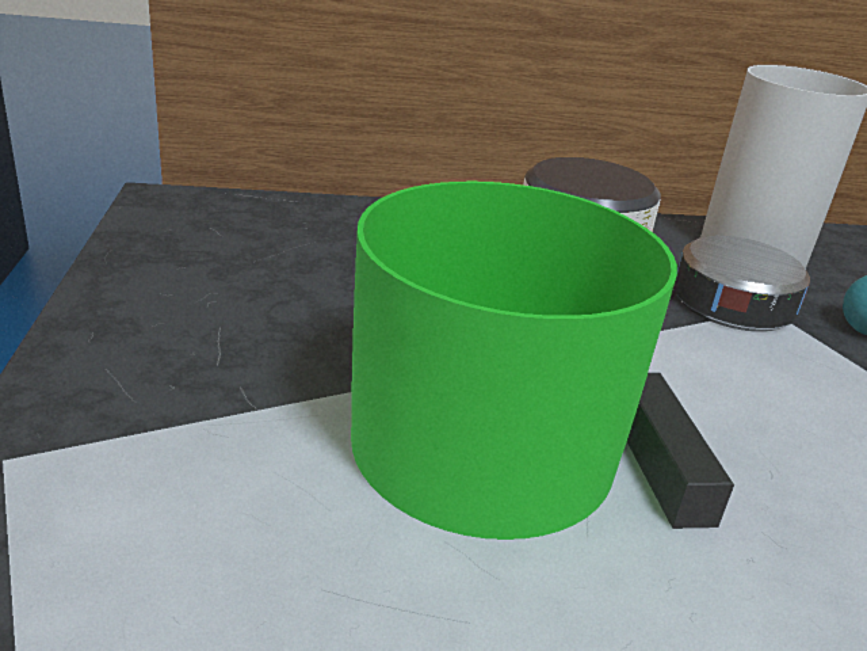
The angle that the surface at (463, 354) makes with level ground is 89°.
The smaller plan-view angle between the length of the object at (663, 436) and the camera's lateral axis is 82°.
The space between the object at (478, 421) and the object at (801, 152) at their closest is 25 cm.
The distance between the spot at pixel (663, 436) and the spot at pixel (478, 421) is 11 cm.
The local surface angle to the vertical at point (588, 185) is 90°.
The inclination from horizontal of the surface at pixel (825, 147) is 90°.
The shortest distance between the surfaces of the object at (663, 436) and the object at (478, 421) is 1 cm.
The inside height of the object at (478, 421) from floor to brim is 11 cm.
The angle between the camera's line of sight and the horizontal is 30°.
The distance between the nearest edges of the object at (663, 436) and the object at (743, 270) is 13 cm.
